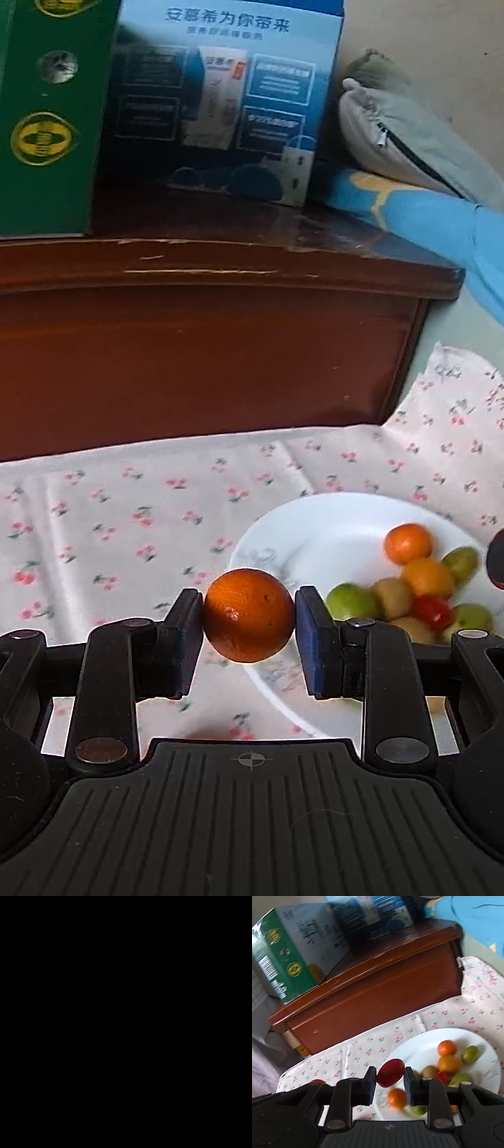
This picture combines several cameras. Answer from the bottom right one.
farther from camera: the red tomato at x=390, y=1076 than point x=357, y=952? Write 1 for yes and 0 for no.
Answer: 0
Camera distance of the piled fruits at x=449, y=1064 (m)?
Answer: 0.241 metres
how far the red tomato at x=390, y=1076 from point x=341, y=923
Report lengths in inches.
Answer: 22.5 inches
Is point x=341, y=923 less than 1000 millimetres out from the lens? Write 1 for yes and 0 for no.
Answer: 1
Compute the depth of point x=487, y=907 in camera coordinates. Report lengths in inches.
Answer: 6.9 inches
